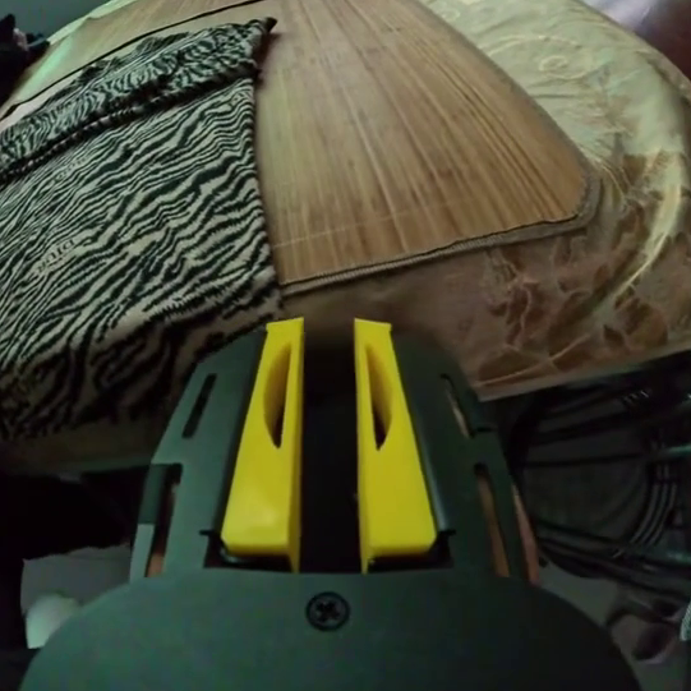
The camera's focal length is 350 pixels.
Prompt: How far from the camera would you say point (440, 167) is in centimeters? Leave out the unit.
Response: 26.1

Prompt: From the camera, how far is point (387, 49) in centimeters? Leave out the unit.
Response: 35.7

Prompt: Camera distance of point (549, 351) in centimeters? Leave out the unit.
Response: 26.8

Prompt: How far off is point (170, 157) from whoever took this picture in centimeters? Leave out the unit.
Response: 31.1

